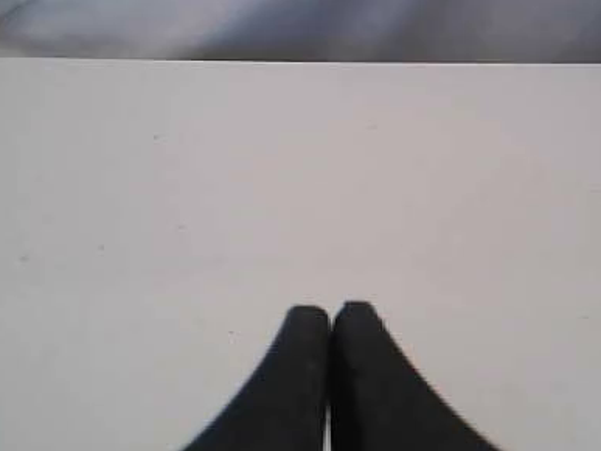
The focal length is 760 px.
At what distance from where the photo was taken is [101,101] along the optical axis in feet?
2.026

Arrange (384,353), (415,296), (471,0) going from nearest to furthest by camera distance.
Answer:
(384,353) < (415,296) < (471,0)

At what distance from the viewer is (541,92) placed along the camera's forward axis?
638mm

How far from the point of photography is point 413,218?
47.8 cm

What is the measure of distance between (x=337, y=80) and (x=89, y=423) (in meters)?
0.396

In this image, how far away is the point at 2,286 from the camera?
42.6 cm

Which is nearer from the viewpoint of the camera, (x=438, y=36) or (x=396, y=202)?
(x=396, y=202)

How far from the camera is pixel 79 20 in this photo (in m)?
0.830

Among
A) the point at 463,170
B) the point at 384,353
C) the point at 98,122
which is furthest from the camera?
the point at 98,122

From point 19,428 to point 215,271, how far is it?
0.431ft

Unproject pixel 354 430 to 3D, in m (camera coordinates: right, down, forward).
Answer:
(0.006, 0.023, 0.087)

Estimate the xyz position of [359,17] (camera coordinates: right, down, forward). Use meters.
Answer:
(0.065, -0.229, 0.832)

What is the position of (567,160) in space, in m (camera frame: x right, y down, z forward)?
(0.191, -0.046, 0.540)

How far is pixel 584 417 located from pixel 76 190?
1.100 ft

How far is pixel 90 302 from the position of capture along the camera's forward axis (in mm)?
415

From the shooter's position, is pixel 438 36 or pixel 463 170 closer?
pixel 463 170

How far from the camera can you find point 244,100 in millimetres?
621

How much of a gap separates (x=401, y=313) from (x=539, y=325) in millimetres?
72

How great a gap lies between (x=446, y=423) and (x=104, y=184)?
1.503ft

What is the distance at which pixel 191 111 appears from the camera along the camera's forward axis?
1.984 feet

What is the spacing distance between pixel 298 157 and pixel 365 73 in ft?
0.534

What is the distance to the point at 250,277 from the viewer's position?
1.415ft

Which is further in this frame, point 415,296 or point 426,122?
point 426,122
